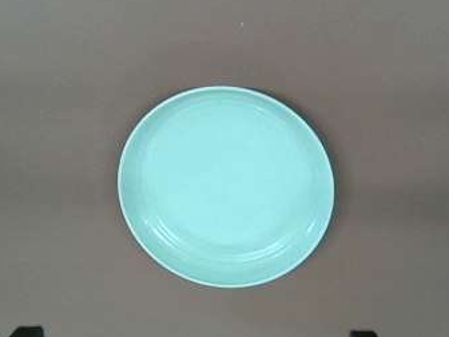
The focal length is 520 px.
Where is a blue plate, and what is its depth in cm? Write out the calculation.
Location: (225, 183)
Endpoints: (118, 187), (333, 187)
Size in pixels = 333 - 118 = 215 px
Real size ≈ 19.7 cm
Depth = focal length · real size / size in pixels = 520 · 19.7 / 215 = 47.6 cm
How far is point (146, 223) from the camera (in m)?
0.502
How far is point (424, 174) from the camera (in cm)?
47.1
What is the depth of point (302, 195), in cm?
48.2
